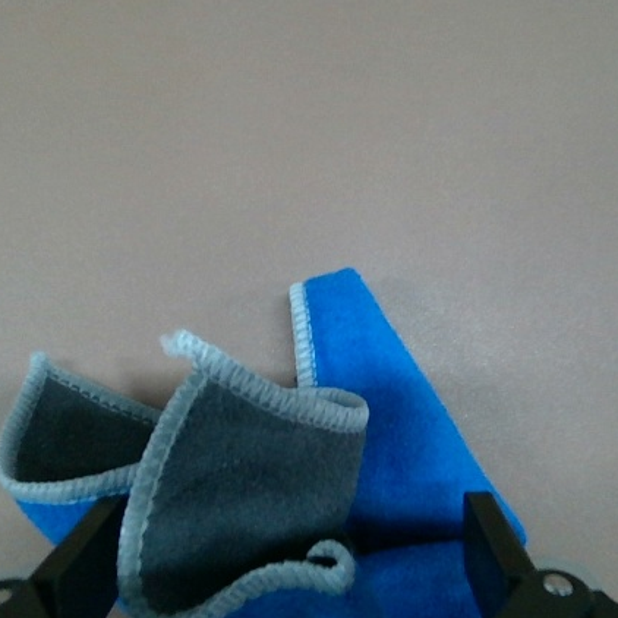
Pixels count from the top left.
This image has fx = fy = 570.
Question: From this vantage point, how far off is the blue cloth at (x=409, y=593)?
Answer: 16 cm

Question: Estimate how far the blue cloth at (x=409, y=593) sits to the left or right of the gripper tips.
Answer: Right by 3 cm

